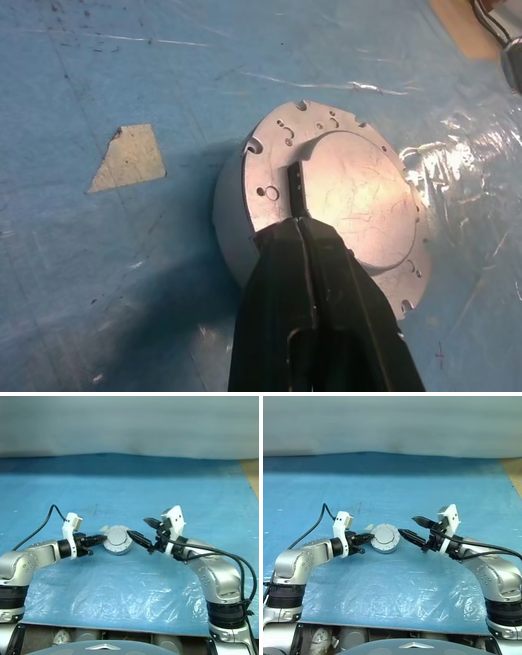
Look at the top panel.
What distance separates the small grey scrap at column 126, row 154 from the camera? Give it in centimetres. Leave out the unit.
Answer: 12.1
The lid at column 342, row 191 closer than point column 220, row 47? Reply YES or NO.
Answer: YES
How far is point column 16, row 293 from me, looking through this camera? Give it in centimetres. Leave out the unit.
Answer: 8.7
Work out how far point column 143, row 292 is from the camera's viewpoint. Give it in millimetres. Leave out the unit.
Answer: 106
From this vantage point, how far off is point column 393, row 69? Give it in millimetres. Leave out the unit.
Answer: 312
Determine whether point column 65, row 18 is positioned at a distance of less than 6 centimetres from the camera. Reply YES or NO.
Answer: NO
